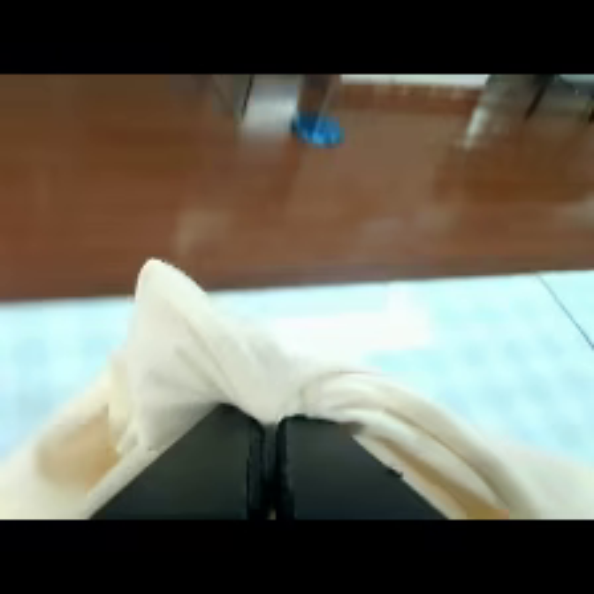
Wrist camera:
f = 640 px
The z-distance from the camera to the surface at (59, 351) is 0.764 m.
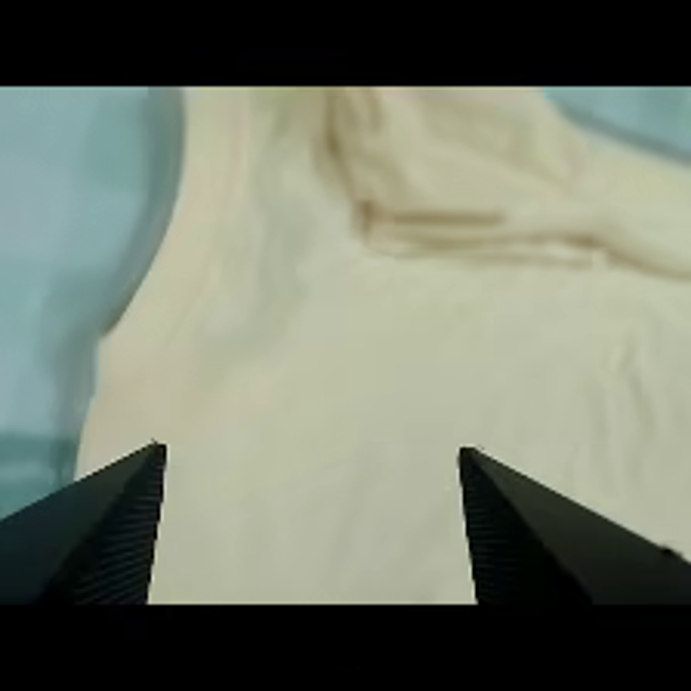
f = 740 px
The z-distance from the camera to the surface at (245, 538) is 0.365 m.
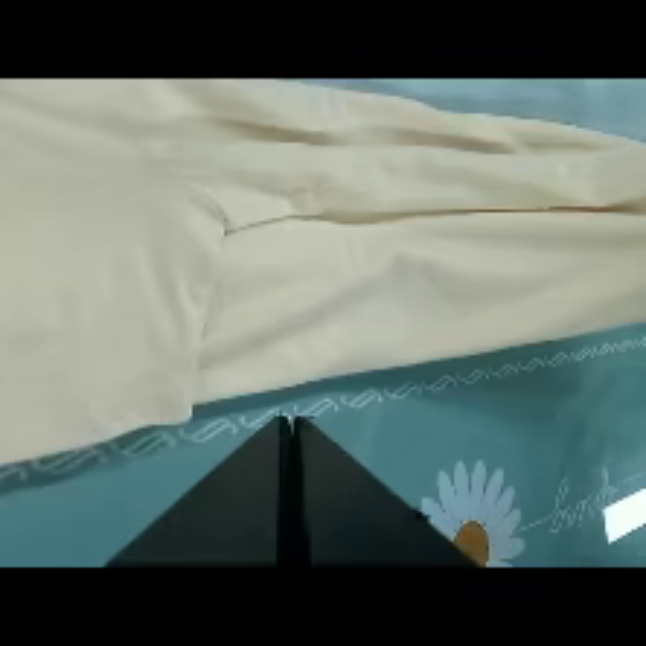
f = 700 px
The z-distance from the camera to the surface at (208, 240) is 0.350 m.
